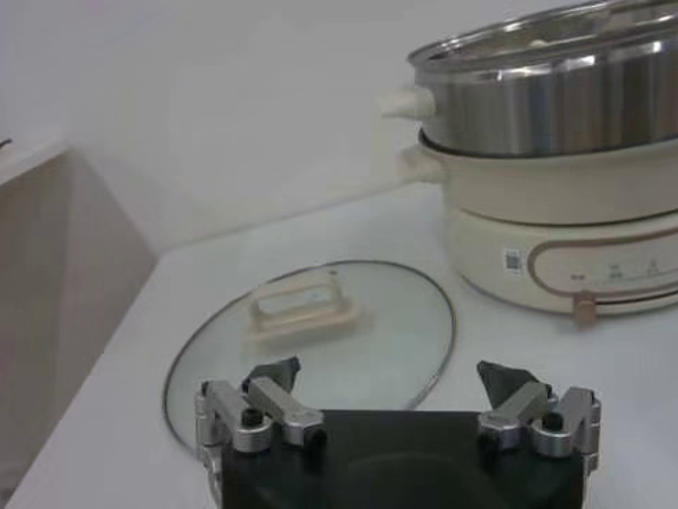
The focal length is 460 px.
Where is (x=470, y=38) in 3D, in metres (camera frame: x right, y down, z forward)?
(0.143, -0.233, 0.482)

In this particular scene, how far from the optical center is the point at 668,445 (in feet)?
0.86

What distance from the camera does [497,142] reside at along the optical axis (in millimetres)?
328

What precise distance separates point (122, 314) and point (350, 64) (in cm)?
57.6

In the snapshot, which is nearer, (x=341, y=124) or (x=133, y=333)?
(x=133, y=333)

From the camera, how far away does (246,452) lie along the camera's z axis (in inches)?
5.67

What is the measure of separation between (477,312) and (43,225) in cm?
69.1

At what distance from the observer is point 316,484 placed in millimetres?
126

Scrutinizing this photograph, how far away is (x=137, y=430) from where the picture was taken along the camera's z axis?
0.41 meters

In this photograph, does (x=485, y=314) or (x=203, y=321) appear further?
(x=203, y=321)

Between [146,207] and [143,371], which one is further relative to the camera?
[146,207]

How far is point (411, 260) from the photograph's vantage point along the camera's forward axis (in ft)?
1.75

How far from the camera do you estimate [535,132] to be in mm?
304

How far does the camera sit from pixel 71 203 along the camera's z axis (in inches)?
29.07

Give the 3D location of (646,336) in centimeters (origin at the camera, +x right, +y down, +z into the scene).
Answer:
(23.9, 6.3, 33.5)

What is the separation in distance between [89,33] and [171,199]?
0.24 meters

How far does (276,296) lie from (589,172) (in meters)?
0.28

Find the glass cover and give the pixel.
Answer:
(320, 332)
